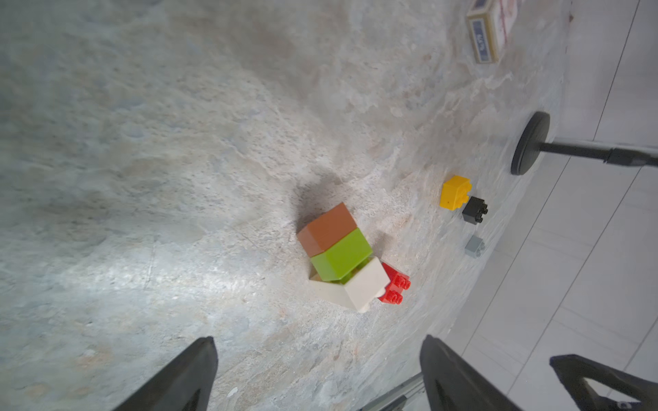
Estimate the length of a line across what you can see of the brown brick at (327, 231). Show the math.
True span: about 1.9 cm
Endpoints: (318, 217), (335, 243)
Apparent span = sqrt((335 - 318)^2 + (243 - 217)^2) = 31 px
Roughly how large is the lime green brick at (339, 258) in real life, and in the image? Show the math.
True span: about 3.9 cm
Endpoints: (318, 273), (367, 241)
Apparent span = sqrt((367 - 318)^2 + (273 - 241)^2) = 59 px
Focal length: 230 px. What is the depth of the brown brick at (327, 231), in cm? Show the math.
Distance from the camera = focal length * true span / apparent span = 230 * 1.9 / 31 = 14.1 cm
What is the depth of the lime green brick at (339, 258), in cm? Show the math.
Distance from the camera = focal length * true span / apparent span = 230 * 3.9 / 59 = 15.2 cm
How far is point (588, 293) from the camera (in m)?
0.569
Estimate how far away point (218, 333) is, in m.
0.156
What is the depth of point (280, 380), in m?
0.222
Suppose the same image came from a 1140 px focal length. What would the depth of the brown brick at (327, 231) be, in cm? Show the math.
Distance from the camera = focal length * true span / apparent span = 1140 * 1.9 / 31 = 69.9 cm
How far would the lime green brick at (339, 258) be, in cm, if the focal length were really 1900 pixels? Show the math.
Distance from the camera = focal length * true span / apparent span = 1900 * 3.9 / 59 = 125.6 cm
